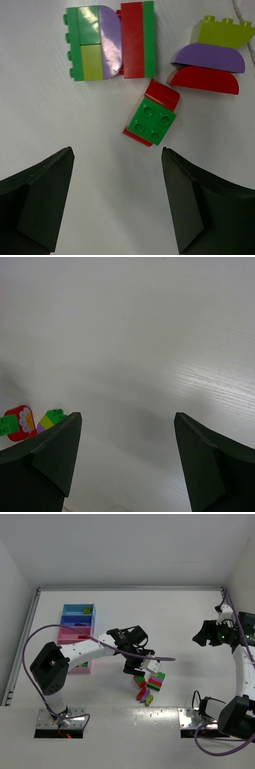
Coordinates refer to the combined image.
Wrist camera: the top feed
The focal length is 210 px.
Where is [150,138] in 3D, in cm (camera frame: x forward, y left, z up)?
(17.6, -1.9, -0.9)

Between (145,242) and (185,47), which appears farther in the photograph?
(145,242)

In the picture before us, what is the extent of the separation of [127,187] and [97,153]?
57mm

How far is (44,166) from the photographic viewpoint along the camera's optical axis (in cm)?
10.8

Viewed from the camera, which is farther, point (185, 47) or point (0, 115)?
point (0, 115)

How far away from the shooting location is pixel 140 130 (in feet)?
0.582

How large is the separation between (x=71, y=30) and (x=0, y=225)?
168 millimetres

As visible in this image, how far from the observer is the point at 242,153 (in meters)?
0.235

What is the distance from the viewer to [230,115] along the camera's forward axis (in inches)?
8.85

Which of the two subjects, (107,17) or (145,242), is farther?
(145,242)

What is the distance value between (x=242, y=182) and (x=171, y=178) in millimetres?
167

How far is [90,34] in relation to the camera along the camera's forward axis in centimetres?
18.4

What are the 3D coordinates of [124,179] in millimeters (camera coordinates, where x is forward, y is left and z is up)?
(254, 4, -64)

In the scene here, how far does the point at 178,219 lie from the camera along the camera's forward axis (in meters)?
0.109

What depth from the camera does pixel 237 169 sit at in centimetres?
24.0

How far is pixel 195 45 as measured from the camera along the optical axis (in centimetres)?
18.2

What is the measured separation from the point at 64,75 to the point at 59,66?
10 mm
